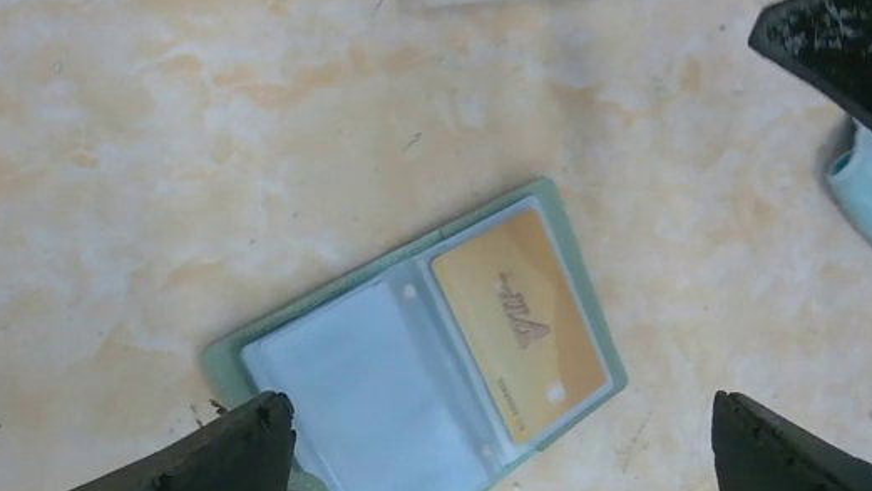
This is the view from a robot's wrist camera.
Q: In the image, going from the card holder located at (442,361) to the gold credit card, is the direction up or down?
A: Up
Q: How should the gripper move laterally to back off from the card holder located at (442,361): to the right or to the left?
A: Right
